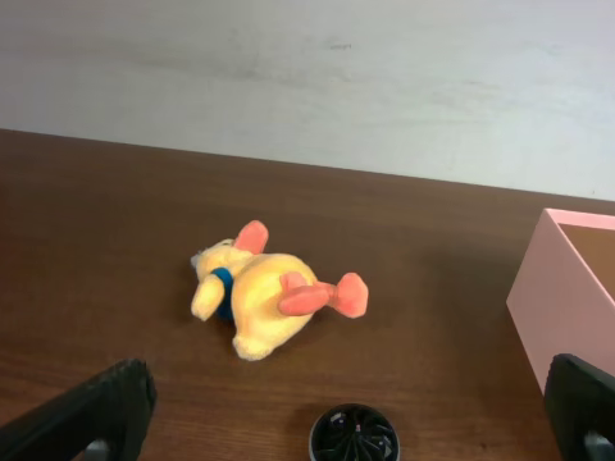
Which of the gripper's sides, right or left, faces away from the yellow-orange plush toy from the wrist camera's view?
right
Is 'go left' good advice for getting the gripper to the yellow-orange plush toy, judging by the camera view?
yes
